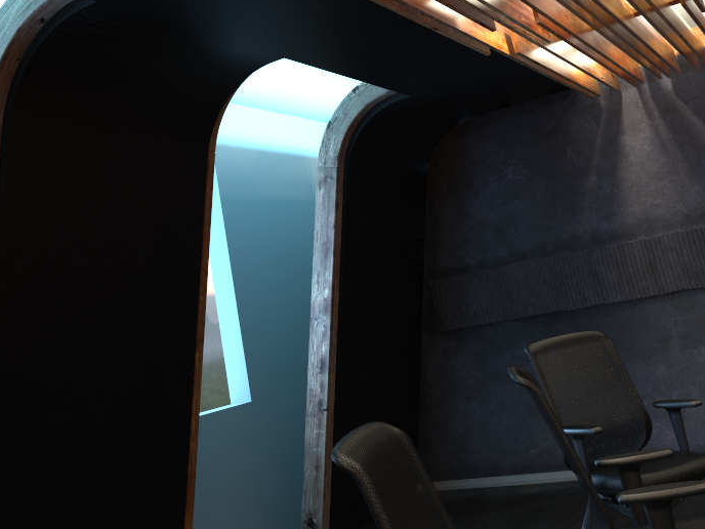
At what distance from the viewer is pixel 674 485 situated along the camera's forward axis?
3.17m

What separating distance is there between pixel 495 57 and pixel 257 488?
371 centimetres

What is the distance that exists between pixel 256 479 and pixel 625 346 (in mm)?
3075

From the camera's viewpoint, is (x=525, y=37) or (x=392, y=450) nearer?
(x=392, y=450)

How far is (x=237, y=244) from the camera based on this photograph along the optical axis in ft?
24.9

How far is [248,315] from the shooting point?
7554mm

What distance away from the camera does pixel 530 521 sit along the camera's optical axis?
22.0 feet

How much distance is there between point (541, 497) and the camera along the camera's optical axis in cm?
738

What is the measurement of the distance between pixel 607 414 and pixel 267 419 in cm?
318

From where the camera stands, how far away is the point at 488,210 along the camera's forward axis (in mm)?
8039

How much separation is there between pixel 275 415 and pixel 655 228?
11.1 feet

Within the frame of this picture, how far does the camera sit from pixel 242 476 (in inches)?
281

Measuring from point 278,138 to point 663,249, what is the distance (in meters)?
3.49

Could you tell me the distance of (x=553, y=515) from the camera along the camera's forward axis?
6771 mm

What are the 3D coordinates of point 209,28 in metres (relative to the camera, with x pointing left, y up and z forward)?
(0.72, 1.17, 4.37)

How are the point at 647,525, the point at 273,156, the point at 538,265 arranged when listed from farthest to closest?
the point at 273,156, the point at 538,265, the point at 647,525

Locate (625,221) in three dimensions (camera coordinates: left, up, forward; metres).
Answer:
(-2.20, 0.36, 7.50)

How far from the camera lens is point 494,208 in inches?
316

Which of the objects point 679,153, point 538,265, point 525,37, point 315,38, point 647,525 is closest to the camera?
point 647,525

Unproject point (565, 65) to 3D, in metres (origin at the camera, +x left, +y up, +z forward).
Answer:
(-1.56, 1.44, 6.52)

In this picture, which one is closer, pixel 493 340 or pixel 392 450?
pixel 392 450

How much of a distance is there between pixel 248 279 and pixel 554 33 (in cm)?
349

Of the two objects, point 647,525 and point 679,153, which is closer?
point 647,525
